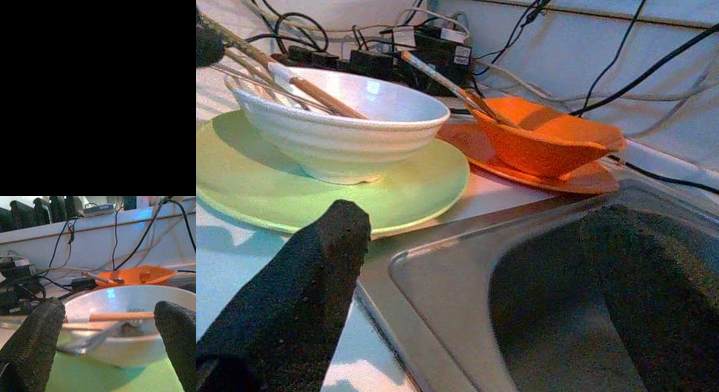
need distance the surface at (x=12, y=258) to the surface at (x=175, y=332)
Measure in millimeters. A rough figure will do. Answer in a sentence. -> I'd say 675 mm.
need distance the surface at (x=118, y=214) to the surface at (x=30, y=363)
Measure in millimeters. A rough figure will do. Answer in a sentence. -> I'd say 551 mm.
need distance the surface at (x=148, y=256) to the surface at (x=1, y=277)
Measure in millimeters. A rough figure will do. Answer in a sentence. -> I'd say 485 mm.
How far back from the lens is the surface at (x=148, y=256), in millimeters? A rough figure will do. Tell me briefly. -> About 566 mm from the camera.
The surface at (x=175, y=332) and the surface at (x=12, y=258): how much farther off is the second one, in millimeters? A rough figure will do. Tell me briefly. -> Looks like 546 mm.
